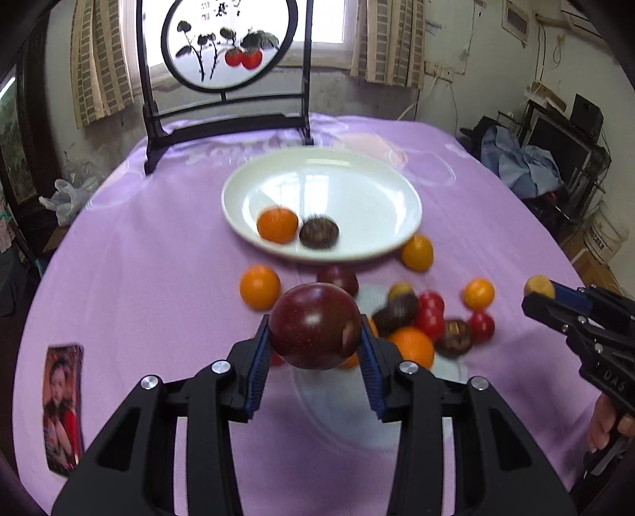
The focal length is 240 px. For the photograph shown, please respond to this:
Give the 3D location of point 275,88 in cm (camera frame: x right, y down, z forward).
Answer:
(-17.2, -77.3, 88.1)

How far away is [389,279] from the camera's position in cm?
24.9

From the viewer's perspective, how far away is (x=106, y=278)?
22.1 cm

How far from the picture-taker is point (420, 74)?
0.748 metres

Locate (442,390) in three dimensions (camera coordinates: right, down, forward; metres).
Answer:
(0.044, 0.044, 0.066)

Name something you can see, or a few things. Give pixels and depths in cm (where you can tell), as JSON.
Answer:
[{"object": "black stand", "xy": [226, 60], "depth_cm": 33.1}, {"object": "white plate", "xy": [357, 191], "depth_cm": 34.6}, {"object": "tabletop", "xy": [159, 246], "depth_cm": 26.1}, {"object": "photo card", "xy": [64, 405]}]

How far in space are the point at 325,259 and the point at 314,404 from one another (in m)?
0.124

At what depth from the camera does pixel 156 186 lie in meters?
0.349

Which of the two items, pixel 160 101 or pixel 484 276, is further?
pixel 160 101

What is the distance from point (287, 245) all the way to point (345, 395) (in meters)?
0.161

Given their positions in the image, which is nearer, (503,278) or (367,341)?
(367,341)

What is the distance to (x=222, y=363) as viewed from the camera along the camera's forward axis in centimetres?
7.7

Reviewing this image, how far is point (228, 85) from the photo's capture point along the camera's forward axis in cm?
37.1

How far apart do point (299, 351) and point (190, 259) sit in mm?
213

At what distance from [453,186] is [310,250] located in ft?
1.055

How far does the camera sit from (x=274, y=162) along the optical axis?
0.361 metres

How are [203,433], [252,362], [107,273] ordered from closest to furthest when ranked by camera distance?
[203,433] < [252,362] < [107,273]

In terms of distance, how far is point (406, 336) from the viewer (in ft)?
0.544
